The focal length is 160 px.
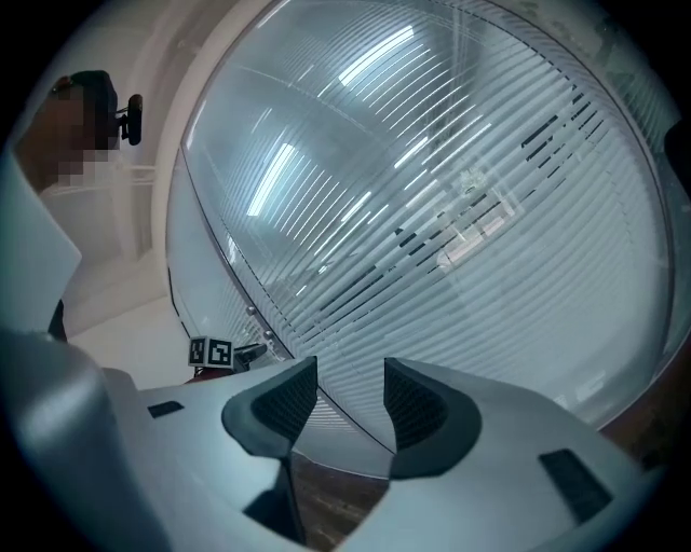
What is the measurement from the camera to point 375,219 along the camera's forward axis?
0.241 m

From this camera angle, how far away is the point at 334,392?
39.8 centimetres

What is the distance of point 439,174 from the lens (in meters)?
0.186

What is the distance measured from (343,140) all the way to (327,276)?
9.51 inches

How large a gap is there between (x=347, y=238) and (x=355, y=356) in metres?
0.245

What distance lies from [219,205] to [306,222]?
34.5 cm

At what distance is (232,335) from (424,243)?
0.751 m

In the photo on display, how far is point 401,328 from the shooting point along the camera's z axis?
0.271 m

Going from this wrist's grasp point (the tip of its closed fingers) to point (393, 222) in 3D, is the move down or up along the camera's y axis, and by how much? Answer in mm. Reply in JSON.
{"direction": "up", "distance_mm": 133}

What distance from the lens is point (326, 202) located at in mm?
266

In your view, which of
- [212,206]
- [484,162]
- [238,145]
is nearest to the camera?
[484,162]

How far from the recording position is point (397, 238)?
23.4 centimetres

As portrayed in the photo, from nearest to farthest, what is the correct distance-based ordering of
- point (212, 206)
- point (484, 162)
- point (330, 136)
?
point (484, 162), point (330, 136), point (212, 206)

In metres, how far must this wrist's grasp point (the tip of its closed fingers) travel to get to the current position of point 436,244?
0.198

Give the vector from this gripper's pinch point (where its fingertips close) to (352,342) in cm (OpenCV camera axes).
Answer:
(1.6, 8.4, 21.7)

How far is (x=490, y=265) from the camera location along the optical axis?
19.0cm

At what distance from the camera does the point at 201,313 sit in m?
0.699

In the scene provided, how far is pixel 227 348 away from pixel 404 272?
38.3 cm

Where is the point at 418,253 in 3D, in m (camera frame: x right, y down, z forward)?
(0.103, -0.033, 0.228)

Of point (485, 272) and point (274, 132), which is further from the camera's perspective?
point (274, 132)

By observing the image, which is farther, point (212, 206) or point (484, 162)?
point (212, 206)

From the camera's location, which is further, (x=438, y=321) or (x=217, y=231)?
(x=217, y=231)

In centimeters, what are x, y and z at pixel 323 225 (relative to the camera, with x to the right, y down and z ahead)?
(-4.4, -9.0, 28.1)

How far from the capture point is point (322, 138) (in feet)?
0.773

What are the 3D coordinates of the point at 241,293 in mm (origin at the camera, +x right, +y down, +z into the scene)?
(-318, 53, 434)

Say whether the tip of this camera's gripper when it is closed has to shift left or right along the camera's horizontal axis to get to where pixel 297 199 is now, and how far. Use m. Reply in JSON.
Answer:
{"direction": "left", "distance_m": 0.090}

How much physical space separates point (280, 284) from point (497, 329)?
1.438 feet
